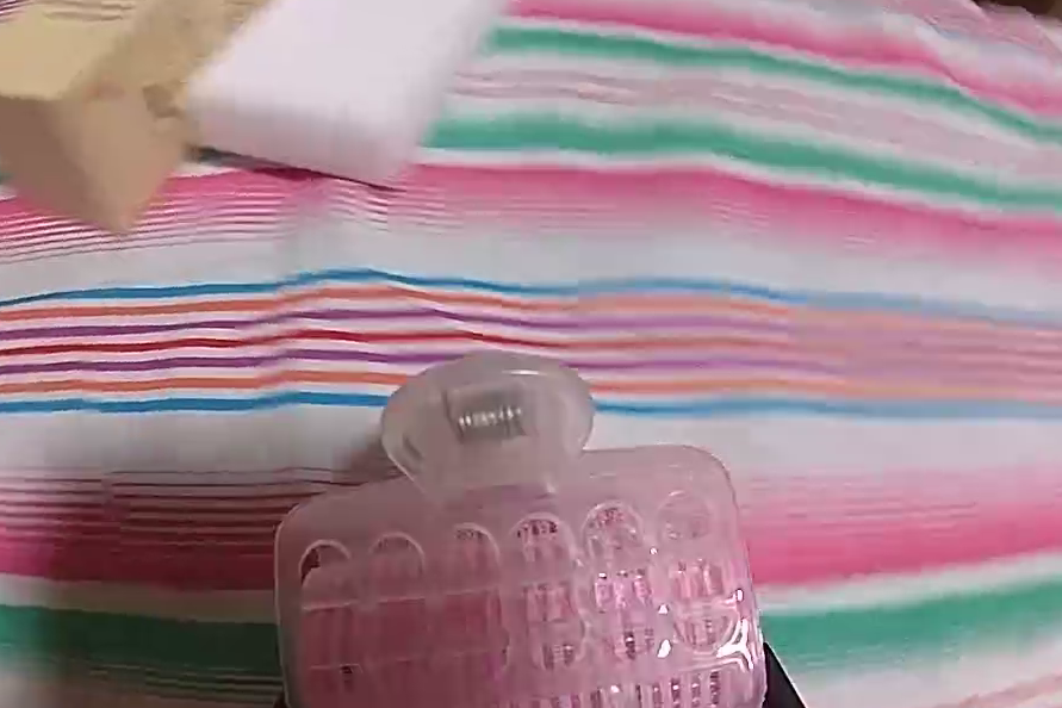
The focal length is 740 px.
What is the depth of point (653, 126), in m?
0.187
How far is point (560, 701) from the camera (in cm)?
8.6
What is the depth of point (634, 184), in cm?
17.7
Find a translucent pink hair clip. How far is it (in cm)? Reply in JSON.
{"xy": [523, 614], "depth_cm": 9.0}
